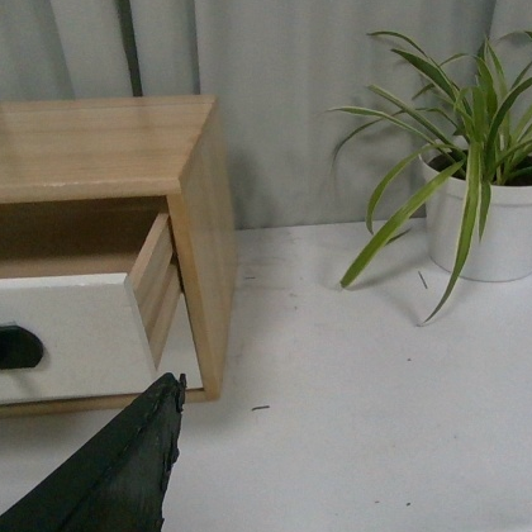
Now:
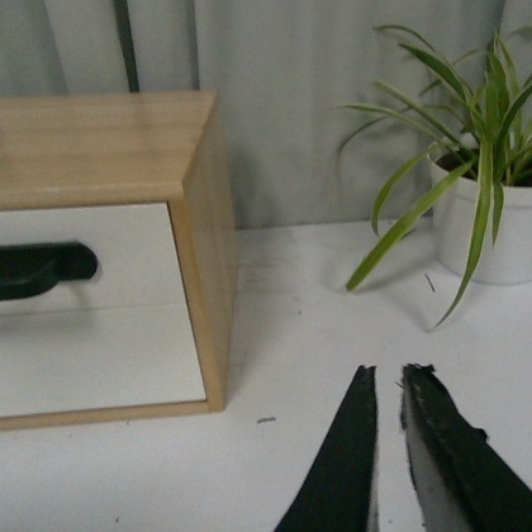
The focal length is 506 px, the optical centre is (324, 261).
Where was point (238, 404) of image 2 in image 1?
[234, 393]
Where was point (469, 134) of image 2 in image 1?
[461, 137]
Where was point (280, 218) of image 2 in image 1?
[278, 218]
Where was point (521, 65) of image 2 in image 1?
[509, 68]
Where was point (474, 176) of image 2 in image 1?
[463, 176]
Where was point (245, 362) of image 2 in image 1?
[241, 354]
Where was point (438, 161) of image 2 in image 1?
[431, 162]
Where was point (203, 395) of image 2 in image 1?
[199, 385]
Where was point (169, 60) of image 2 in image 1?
[170, 65]
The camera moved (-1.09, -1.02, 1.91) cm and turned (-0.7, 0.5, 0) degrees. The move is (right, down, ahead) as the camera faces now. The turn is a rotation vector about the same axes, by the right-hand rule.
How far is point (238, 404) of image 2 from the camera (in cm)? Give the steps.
Match in image 1: (234, 393)
Lens distortion: small
Without the rotation = (234, 393) rotated by (0.7, -0.5, 0) degrees = (230, 387)
Shift in y = 387 - 404 = -17 px
Pixels from centre = 387 - 261 = 126 px
Depth = (focal length × move down - pixels from centre × move ahead) / shift = (506 × (-1.02) - 126 × 1.91) / (-17) = (-516.12 - 240.66) / (-17) = -756.78 / (-17) = 44.5 cm
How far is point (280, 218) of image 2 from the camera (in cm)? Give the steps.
Match in image 1: (278, 218)
Lens distortion: small
Without the rotation = (278, 218) rotated by (0.7, -0.5, 0) degrees = (273, 212)
Shift in x = 273 - 280 = -7 px, too small to triangulate
Depth ≈ 71.2 cm
